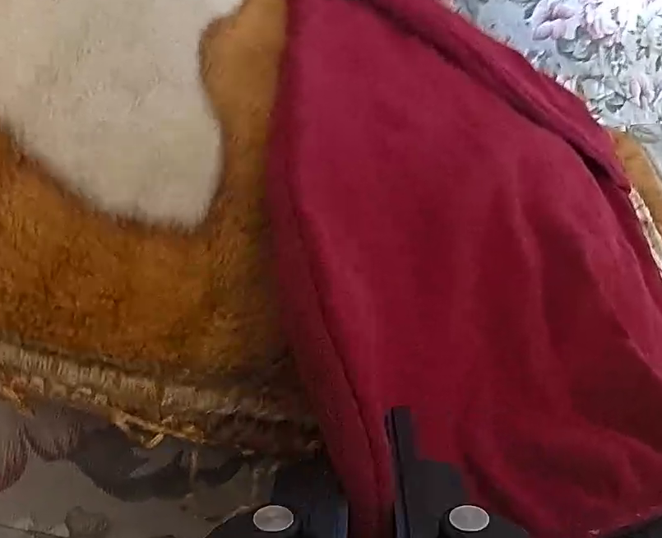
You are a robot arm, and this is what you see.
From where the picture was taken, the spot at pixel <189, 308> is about 0.116 metres away.
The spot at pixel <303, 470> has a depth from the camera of 0.094 metres.
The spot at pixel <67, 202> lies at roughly 0.106 metres from the camera.
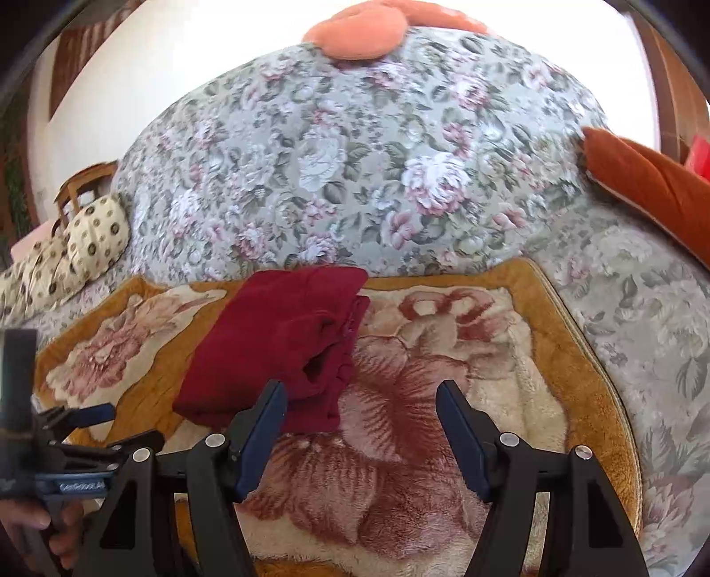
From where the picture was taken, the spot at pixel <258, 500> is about 0.176 metres away.
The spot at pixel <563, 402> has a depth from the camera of 0.185 metres.
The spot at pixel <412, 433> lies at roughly 0.213 metres from the camera.
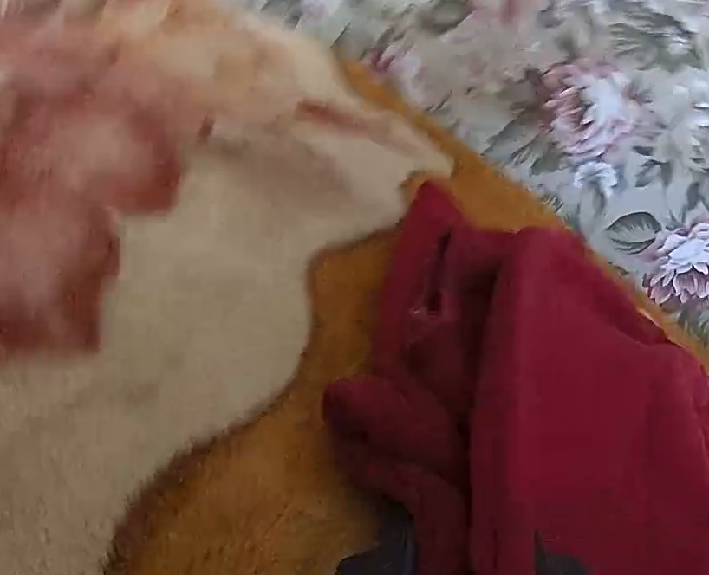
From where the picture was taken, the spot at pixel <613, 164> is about 0.371 metres away.
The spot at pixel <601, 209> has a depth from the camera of 0.383 metres.
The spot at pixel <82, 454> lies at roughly 0.107 metres from the camera.
